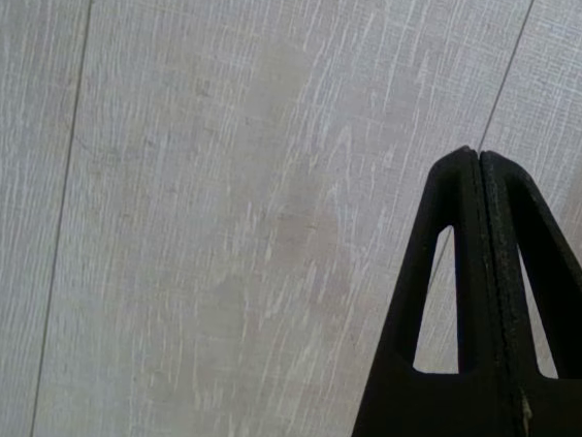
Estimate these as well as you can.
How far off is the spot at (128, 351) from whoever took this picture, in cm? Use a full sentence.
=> Measured from the camera, the spot at (128, 351) is 42.3 centimetres away.
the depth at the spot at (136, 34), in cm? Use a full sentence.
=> The estimated depth of the spot at (136, 34) from the camera is 35.0 centimetres.
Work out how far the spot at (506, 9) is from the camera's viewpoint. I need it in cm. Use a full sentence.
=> The z-distance from the camera to the spot at (506, 9) is 33.9 centimetres.
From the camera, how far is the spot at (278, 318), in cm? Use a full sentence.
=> The distance from the camera to the spot at (278, 318) is 41.3 centimetres.
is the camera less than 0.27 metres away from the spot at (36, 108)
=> no
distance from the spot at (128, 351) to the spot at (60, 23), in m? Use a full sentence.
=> The 3D distance between the spot at (128, 351) and the spot at (60, 23) comes to 0.190 metres.
